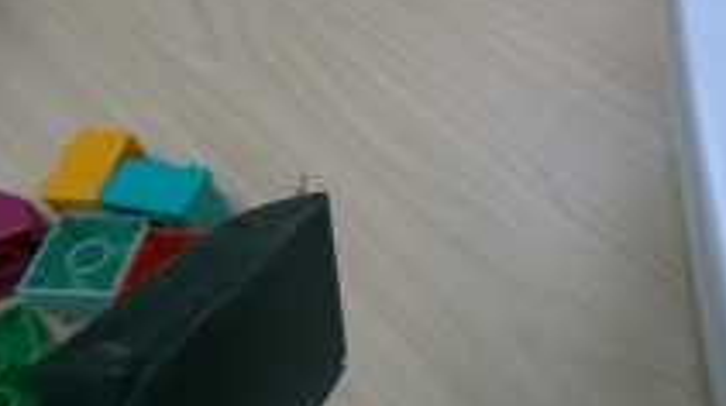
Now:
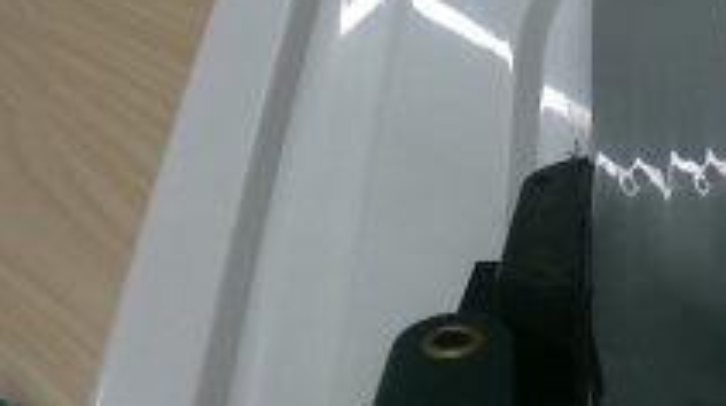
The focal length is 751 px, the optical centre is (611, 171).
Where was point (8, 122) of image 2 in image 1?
[239, 11]
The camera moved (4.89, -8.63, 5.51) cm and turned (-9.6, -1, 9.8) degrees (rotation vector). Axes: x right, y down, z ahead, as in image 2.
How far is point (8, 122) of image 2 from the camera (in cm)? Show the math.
Match in image 1: (239, 11)
Lens distortion: small
Without the rotation = (239, 11) rotated by (9.6, 1, -9.8) degrees = (206, -55)
Parallax in x = 206 - 8 = 198 px
Pixels from centre = 206 - 611 = -405 px
Depth = (focal length * move right - pixels from centre * move ahead) / parallax = (751 * 4.89 - (-405) * 5.51) / 198 = (3672.39 - (-2231.55)) / 198 = 5903.94 / 198 = 29.8 cm
